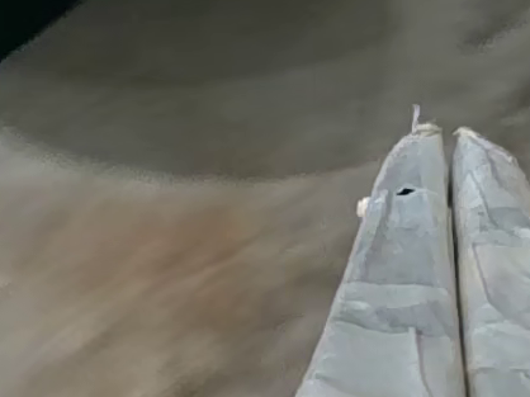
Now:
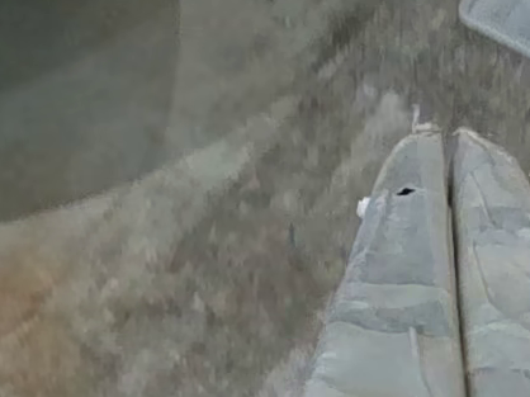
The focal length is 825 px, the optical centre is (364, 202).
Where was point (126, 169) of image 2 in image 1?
[325, 161]
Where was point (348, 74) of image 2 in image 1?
[529, 126]
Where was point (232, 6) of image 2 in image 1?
[440, 53]
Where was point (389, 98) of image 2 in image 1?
out of view
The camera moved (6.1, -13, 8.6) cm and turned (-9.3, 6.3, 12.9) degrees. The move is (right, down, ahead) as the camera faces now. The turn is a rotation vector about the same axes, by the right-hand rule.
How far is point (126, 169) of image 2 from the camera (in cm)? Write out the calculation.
Match in image 1: (325, 161)
Lens distortion: small
Without the rotation = (325, 161) rotated by (9.3, -6.3, -12.9) degrees = (208, 45)
Disparity in y = 45 − 169 = -124 px
Pixels from centre = 45 − 202 = -157 px
Depth = (focal length × move down − pixels from centre × move ahead) ÷ disparity = (825 × (-13) − (-157) × 8.6) ÷ (-124) = (-10725 − (-1350.2)) ÷ (-124) = -9374.8 ÷ (-124) = 75.6 cm
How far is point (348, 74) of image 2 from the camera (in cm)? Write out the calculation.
Match in image 1: (529, 126)
Lens distortion: small
Without the rotation = (529, 126) rotated by (9.3, -6.3, -12.9) degrees = (404, -35)
Disparity in y = -35 − 74 = -109 px
Pixels from centre = -35 − 202 = -237 px
Depth = (focal length × move down − pixels from centre × move ahead) ÷ disparity = (825 × (-13) − (-237) × 8.6) ÷ (-109) = (-10725 − (-2038.2)) ÷ (-109) = -8686.8 ÷ (-109) = 79.7 cm
